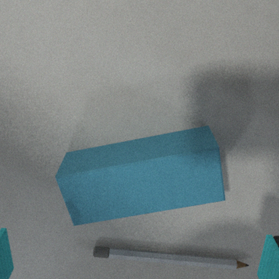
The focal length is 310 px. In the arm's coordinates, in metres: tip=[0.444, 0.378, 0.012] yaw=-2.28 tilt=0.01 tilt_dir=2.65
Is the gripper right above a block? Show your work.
Block: at (142, 176)
Spot straight below the gripper: (137, 181)
Offset right in the picture ≈ 0.002 m
Offset up in the picture ≈ 0.003 m
Picture right, in the arm's axes = (cos(yaw), sin(yaw)) = (cos(-2.28), sin(-2.28)) = (-0.651, -0.759)
Picture up, in the arm's axes = (-sin(yaw), cos(yaw)) = (0.759, -0.651)
Move = offset right · picture right + offset up · picture up = 0.002 · (-0.651, -0.759) + 0.003 · (0.759, -0.651) = (0.001, -0.003) m
New position = tip + move = (0.444, 0.378) + (0.001, -0.003) = (0.445, 0.375) m
Length of the move = √(0.001² + (-0.003)²) = 0.003 m
Lined up (within 0.02 m)? 0.003 < 0.02, so yes
